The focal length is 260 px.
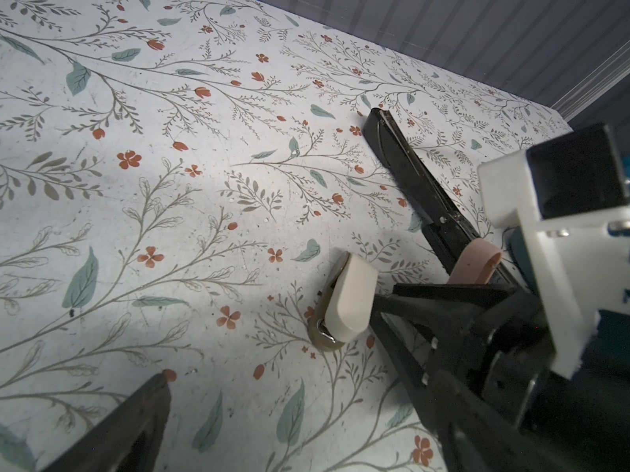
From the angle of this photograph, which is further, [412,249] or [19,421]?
[412,249]

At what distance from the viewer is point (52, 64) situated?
0.681ft

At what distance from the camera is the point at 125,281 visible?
154 mm

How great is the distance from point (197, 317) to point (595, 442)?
0.187m

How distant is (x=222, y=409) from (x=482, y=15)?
69.6 cm

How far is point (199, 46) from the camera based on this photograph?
29.0 cm

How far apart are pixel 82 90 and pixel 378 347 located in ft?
0.991

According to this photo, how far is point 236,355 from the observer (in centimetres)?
15.9

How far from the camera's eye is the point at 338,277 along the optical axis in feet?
0.599

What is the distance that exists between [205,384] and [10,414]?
0.274 ft

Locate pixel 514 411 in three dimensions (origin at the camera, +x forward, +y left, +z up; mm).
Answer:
(104, -75, -62)

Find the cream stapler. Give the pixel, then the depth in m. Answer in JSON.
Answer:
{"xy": [347, 304], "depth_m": 0.158}

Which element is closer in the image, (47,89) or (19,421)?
(19,421)

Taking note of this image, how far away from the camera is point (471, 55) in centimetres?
56.8

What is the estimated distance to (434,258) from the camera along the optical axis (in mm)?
264

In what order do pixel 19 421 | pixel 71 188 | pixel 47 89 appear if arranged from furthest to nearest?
pixel 47 89 > pixel 71 188 > pixel 19 421

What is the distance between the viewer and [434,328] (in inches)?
5.57

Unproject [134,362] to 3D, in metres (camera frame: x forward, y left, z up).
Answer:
(0.138, 0.098, -0.064)
